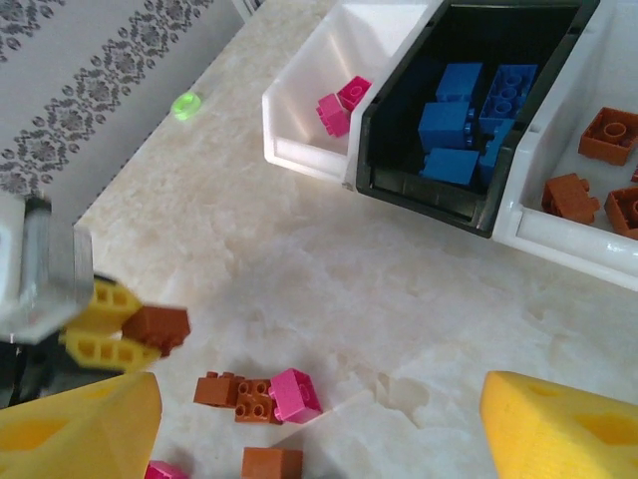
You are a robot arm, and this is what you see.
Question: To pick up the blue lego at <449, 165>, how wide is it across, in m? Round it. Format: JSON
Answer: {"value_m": 0.04}

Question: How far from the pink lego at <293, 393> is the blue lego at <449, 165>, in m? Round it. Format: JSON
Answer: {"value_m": 0.21}

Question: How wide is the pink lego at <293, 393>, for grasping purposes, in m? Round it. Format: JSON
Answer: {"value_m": 0.03}

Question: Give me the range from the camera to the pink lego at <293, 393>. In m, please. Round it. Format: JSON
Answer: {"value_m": 0.28}

